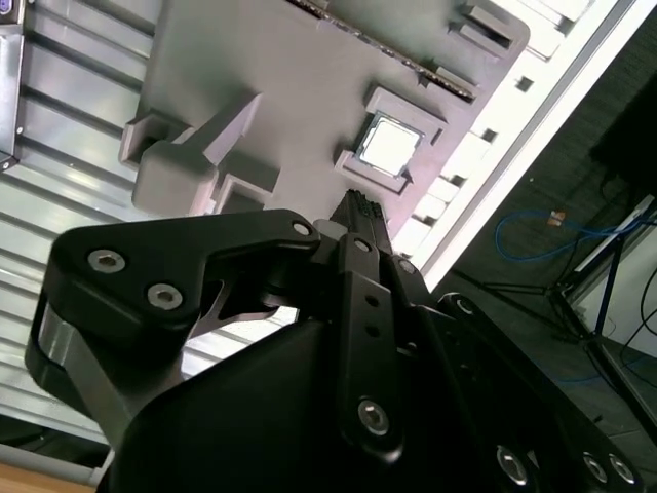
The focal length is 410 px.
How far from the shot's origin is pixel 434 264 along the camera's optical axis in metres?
0.356

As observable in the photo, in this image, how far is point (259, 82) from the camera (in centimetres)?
27.6

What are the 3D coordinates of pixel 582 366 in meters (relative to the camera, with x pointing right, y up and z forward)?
(1.025, -0.490, 1.617)

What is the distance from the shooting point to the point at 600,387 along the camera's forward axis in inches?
66.34

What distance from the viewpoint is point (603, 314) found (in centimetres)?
106.6

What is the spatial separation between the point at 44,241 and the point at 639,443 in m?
2.461

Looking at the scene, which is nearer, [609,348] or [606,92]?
[606,92]

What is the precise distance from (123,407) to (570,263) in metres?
1.529

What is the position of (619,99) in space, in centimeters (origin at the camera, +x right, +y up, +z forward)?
(78.2, 38.9, 107.6)

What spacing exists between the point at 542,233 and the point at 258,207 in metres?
1.238

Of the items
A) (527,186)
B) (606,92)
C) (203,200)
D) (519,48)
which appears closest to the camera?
(203,200)

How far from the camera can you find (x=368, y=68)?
0.881 ft

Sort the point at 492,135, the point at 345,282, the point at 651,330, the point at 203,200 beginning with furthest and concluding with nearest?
the point at 651,330, the point at 492,135, the point at 203,200, the point at 345,282

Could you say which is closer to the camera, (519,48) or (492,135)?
(519,48)

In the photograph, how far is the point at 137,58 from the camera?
0.276 meters

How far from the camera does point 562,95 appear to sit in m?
0.279

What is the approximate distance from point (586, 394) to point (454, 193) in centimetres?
184.4

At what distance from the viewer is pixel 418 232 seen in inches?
13.41

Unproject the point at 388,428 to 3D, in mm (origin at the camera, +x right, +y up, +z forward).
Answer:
(10, -29, 64)

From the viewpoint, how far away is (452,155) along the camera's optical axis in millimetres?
304

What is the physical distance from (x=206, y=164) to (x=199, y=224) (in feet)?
0.261

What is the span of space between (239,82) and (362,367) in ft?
0.825

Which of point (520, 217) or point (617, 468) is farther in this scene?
point (520, 217)
